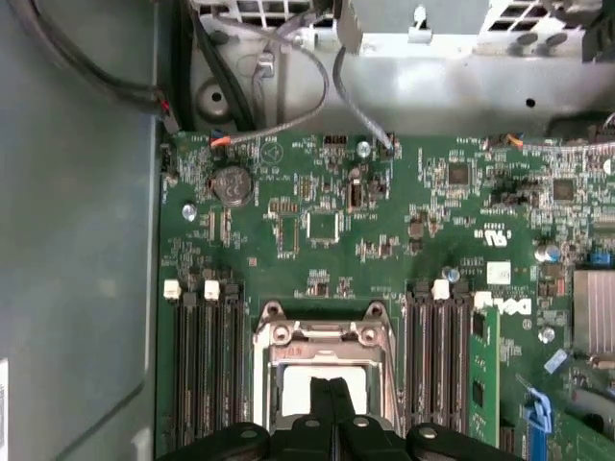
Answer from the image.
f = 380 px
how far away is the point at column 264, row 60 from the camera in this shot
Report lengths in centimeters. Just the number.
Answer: 22.0
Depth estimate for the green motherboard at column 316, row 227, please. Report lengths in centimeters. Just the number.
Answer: 20.7
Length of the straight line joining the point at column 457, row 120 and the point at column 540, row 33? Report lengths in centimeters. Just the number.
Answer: 6.6
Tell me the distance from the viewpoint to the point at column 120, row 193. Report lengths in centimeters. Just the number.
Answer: 17.0
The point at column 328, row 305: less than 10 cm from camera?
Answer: No
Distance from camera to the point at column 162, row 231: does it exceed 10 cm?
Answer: Yes
